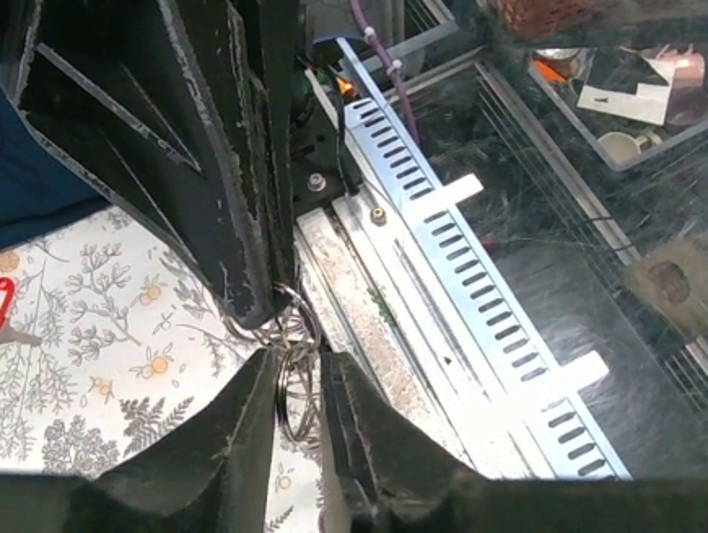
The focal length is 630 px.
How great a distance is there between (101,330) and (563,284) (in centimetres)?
33.6

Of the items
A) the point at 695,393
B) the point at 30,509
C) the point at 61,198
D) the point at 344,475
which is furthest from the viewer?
the point at 61,198

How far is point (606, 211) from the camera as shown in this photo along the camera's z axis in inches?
18.29

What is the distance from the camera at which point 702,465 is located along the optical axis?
15.38 inches

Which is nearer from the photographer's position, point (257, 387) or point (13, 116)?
point (257, 387)

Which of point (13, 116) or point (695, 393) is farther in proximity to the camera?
point (13, 116)

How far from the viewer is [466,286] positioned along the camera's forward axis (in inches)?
17.79

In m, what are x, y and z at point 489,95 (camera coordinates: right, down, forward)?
(0.107, -0.136, 0.515)

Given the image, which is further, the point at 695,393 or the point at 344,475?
the point at 695,393

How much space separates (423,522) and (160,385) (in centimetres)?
43.1

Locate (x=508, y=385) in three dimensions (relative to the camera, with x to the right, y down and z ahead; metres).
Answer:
(0.101, 0.078, 0.421)

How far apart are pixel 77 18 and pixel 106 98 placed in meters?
0.018

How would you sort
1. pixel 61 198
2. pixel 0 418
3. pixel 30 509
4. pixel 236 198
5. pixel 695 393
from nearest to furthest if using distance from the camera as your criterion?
pixel 30 509
pixel 236 198
pixel 695 393
pixel 0 418
pixel 61 198

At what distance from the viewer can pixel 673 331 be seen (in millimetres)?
425

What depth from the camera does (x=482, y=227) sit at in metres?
0.469

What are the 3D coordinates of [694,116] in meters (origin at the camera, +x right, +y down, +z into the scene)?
(0.252, -0.111, 0.489)

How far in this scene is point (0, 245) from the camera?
495mm

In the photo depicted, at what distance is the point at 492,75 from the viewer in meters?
0.523

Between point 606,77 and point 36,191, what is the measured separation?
0.462 metres

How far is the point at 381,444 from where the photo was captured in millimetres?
89

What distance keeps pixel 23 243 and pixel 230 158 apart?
0.444m

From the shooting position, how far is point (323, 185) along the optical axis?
48.6cm

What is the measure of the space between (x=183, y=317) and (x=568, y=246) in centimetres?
28.2
